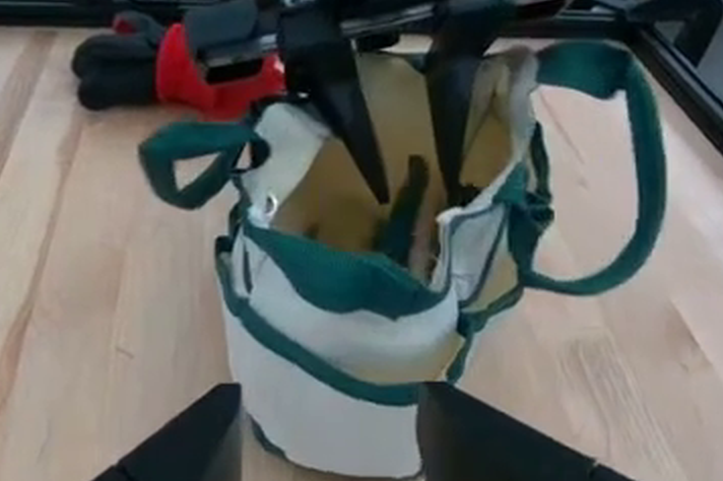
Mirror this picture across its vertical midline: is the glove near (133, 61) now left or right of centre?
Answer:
right
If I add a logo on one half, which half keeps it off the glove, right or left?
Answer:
right
